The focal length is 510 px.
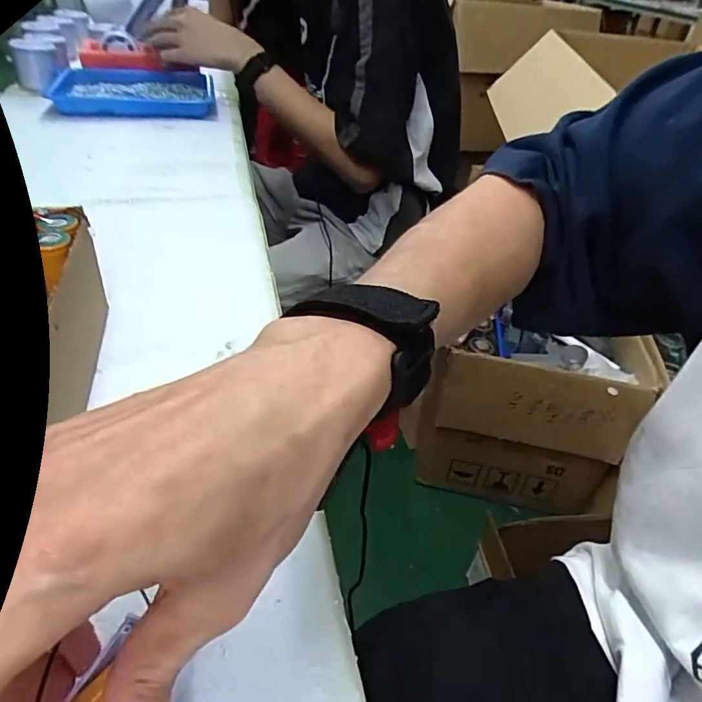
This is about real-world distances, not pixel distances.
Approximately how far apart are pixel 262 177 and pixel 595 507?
3.273ft

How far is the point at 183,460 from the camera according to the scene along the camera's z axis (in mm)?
130

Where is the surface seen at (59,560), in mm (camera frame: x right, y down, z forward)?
(-64, 46, 112)

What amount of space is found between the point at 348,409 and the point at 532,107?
1.443 metres

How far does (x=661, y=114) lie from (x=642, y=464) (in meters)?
0.193

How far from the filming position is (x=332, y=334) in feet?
0.569

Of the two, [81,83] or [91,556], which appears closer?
[91,556]

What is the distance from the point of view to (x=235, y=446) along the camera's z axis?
136 millimetres

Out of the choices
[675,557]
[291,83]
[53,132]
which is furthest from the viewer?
[291,83]

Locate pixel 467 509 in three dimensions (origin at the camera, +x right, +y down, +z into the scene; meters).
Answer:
(0.263, 0.360, 1.153)

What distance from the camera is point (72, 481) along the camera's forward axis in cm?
12.5

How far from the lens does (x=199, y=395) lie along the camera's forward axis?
149mm

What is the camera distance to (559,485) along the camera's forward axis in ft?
3.647

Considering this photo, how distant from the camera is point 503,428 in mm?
1020

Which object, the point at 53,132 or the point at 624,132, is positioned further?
the point at 53,132

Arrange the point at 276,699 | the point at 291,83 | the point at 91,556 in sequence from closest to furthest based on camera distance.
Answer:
the point at 91,556 → the point at 276,699 → the point at 291,83

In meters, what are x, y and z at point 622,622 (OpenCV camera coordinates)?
(0.174, 0.174, 0.325)

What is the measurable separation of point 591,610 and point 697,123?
0.306m

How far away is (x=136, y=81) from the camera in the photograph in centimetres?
79.9

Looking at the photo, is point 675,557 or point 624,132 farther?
point 675,557

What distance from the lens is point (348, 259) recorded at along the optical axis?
894mm

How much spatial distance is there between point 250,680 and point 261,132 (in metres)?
0.810
